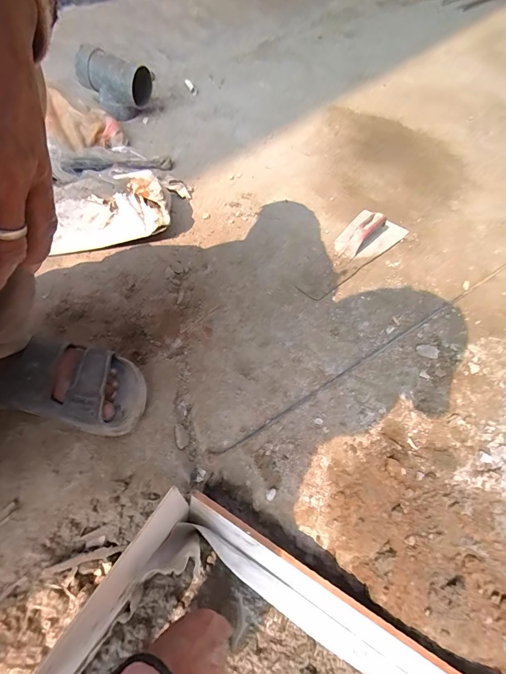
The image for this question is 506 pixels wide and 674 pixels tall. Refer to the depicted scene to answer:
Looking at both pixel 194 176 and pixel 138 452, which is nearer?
pixel 138 452

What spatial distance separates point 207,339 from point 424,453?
1.175ft

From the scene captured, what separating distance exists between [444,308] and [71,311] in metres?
0.652

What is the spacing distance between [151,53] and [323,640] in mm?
1539

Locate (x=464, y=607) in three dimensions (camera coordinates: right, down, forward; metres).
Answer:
(0.232, 0.296, 0.371)

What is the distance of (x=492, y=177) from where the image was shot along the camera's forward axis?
833 mm

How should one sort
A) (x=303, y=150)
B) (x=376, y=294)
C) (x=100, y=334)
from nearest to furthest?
(x=100, y=334) → (x=376, y=294) → (x=303, y=150)

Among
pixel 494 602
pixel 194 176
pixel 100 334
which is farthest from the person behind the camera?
pixel 194 176

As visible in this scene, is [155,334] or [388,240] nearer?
[155,334]

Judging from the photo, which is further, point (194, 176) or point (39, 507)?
point (194, 176)

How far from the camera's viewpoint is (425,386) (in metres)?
0.519

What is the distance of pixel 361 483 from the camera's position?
1.451 ft

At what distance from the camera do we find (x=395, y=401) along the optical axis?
0.507 meters

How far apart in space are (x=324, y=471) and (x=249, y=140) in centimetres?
86.1

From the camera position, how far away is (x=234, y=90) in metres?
1.097

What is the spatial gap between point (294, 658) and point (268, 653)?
0.108ft

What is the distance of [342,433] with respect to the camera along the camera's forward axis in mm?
480

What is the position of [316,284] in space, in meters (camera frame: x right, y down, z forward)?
(0.116, -0.096, 0.618)

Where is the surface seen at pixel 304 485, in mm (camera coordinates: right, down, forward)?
(67, 194, 440)

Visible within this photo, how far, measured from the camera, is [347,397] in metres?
0.507

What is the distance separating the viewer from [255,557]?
1.462 ft

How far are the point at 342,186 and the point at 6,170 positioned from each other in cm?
78.8

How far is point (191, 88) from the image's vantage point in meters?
1.055
